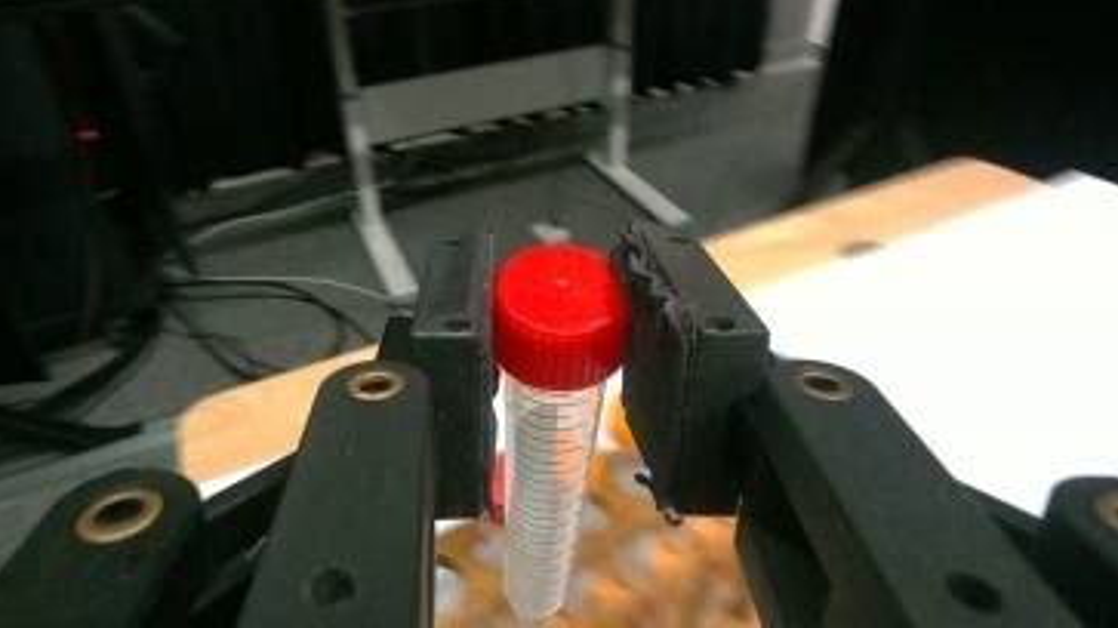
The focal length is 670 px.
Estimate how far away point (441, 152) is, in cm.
217.8
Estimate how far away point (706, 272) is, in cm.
8.1
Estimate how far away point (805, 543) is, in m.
0.067
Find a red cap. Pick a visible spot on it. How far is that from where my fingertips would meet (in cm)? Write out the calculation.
Where the fingertips would meet: pixel (557, 298), depth ≈ 11.2 cm
Red cap: pixel (562, 324), depth ≈ 8.1 cm
Forward = object depth - fingertip depth = 8.1 - 11.2 = -3.1 cm
Right of the fingertips ≈ -0.2 cm
Down from the fingertips ≈ 0.1 cm
Distance = sqrt(forward^2 + right^2 + down^2) = sqrt((-3.1)^2 + (-0.2)^2 + 0.1^2) = 3.1 cm
